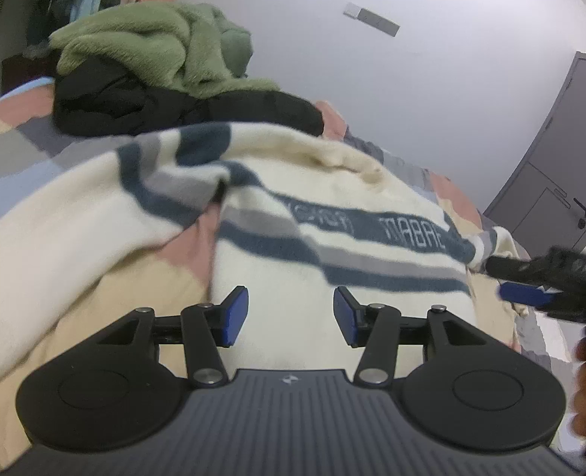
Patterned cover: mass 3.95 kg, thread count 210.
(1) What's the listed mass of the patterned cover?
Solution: 3.95 kg
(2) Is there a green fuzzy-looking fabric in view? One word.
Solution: Yes
(3) How far does the camera sit from the surface at (411, 262)? Report lengths in cm. Answer in a sentence.
Solution: It's 41.5 cm away.
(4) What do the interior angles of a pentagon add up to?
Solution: The interior angles of a pentagon add up to 540 degrees.
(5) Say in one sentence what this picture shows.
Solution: A wrist or hand-held camera view of a bed with a wavy-patterned cover, with black gripper parts in the foreground.
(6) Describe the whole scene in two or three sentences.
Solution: A bed or similar soft surface is covered in a cloth with wavy bands of white, grey, tan and dark blue-grey. A bunched green fabric and a black item lie at the far left, against a pale wall with a grey door-like panel on the right. Black gripper parts fill the bottom edge, and a blurry dark object pokes in from the right.
